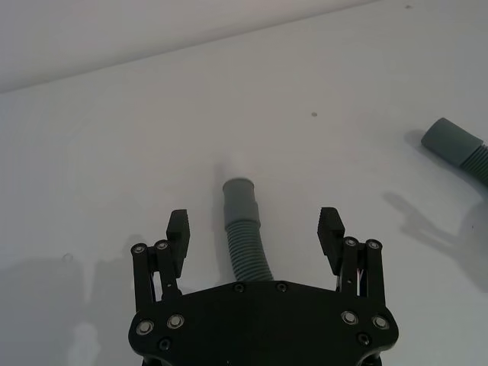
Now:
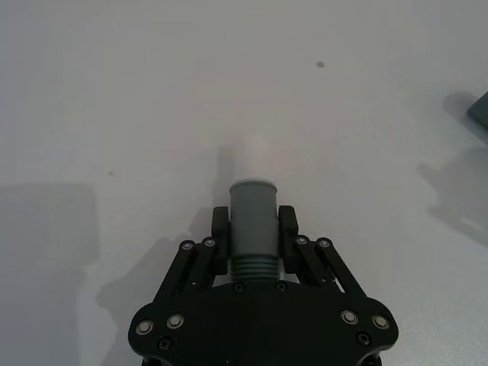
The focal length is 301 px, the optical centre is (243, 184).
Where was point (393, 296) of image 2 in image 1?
hidden
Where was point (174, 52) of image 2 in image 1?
[224, 114]
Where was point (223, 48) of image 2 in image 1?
[254, 110]
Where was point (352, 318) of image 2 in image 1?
on the gripper
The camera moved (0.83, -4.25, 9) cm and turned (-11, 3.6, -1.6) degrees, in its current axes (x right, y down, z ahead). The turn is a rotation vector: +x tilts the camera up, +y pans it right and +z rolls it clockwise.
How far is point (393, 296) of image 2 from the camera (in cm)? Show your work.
Match in image 1: hidden, so can't triangulate
Depth by eye ≈ 15.1 cm
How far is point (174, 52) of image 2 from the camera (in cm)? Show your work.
Match in image 1: (224, 114)
Lens distortion: small
Corrected for the turn = (224, 114) rotated by (11, -3.6, 1.6) degrees = (206, 48)
Shift in x = 206 - 174 = 32 px
Pixels from centre = 206 - 243 = -37 px
Depth = (focal length * move right - pixels from centre * move ahead) / shift = (301 * 0.83 - (-37) * 9) / 32 = (249.83 - (-333)) / 32 = 582.83 / 32 = 18.2 cm
